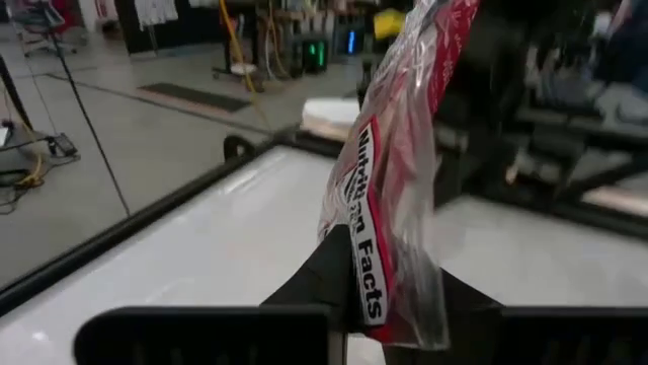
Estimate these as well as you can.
depth at the bag near (390,193) = 7.8 centimeters
point (116,139) distance to camera = 270.3 centimeters
point (93,184) or point (13,233) nearer camera = point (13,233)
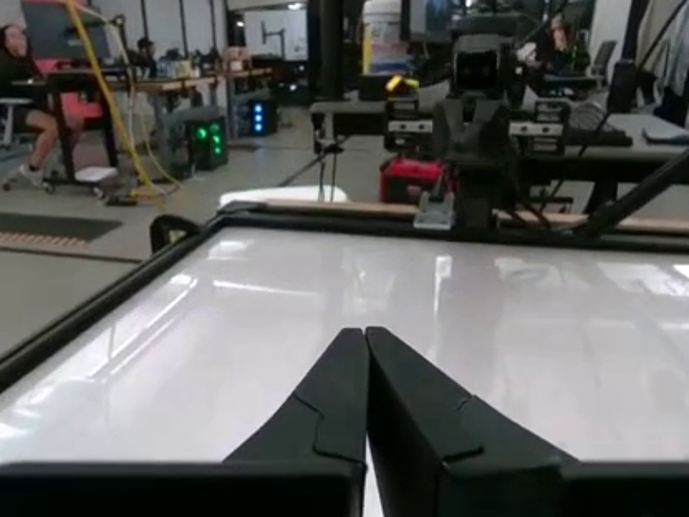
depth at the seated person near (17,70) = 425.6 centimeters
point (254,105) distance to camera = 534.3 centimeters
point (396,140) or point (270,257) nearer camera = point (396,140)
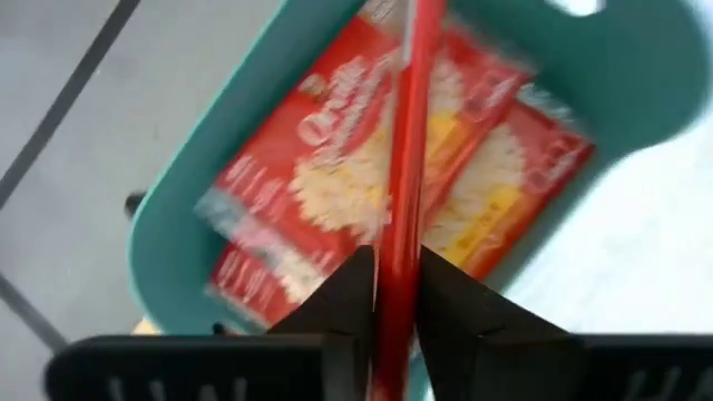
depth at the bag near (398,267) = 8.4 centimeters
point (565,196) distance to camera = 22.0 centimeters
point (697,191) or point (182,77) nearer camera = point (697,191)
